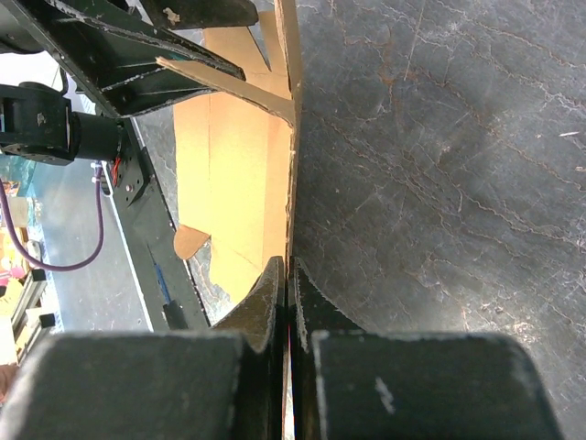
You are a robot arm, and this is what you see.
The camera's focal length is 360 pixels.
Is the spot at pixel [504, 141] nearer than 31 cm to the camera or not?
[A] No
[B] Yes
[B]
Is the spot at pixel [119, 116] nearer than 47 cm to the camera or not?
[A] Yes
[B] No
[A]
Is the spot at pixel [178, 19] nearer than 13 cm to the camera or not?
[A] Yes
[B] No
[B]
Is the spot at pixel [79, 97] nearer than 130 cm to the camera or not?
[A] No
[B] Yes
[B]
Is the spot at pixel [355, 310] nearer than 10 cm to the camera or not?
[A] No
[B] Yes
[A]
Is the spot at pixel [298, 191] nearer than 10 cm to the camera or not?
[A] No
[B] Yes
[A]
